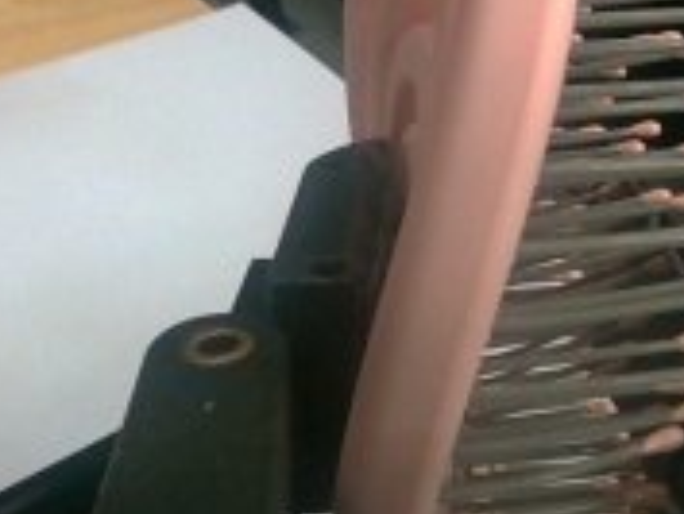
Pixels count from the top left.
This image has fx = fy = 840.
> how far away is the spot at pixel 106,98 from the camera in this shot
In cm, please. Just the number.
46.2
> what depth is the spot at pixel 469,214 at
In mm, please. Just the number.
60
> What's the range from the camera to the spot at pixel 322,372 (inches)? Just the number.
3.2
